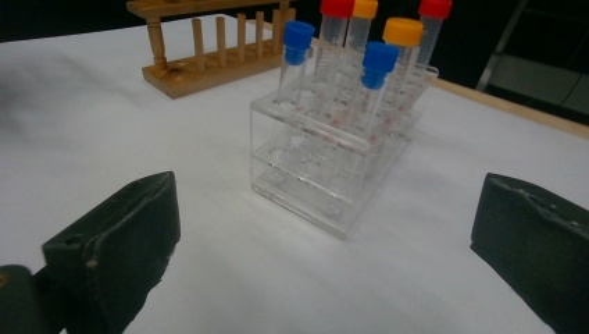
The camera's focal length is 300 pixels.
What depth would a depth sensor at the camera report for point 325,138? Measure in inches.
6.5
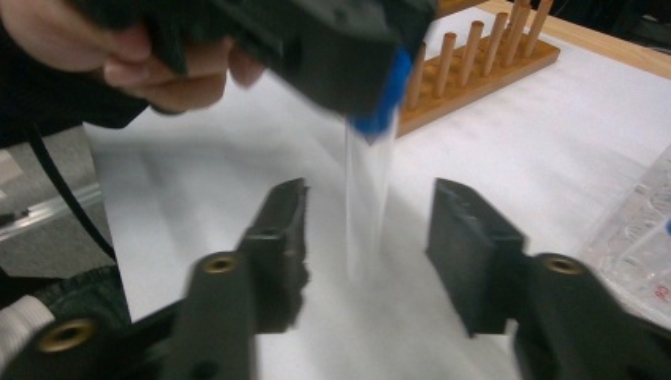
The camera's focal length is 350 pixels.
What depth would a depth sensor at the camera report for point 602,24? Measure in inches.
54.2
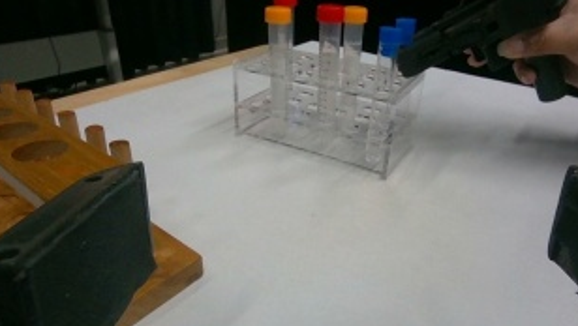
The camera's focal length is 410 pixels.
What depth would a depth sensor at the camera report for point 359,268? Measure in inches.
9.7
